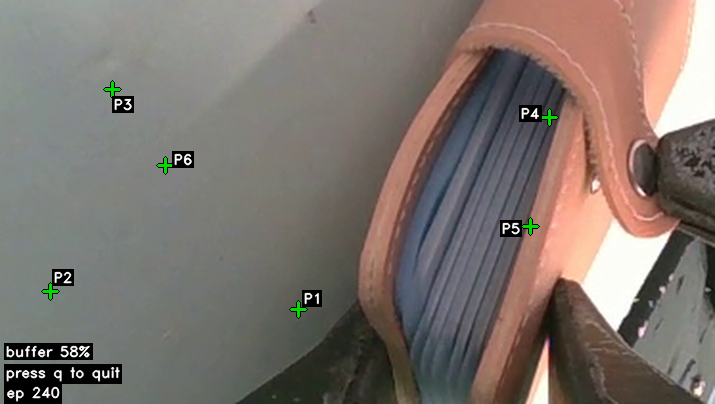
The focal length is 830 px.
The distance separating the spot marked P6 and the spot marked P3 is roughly 13 mm.
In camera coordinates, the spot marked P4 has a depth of 125 mm.
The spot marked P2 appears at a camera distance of 101 mm.
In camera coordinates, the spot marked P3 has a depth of 100 mm.
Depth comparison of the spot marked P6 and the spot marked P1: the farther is the spot marked P1.
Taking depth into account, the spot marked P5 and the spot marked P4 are 18 mm apart.
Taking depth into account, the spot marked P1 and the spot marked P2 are 44 mm apart.
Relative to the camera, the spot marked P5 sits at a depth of 120 mm.
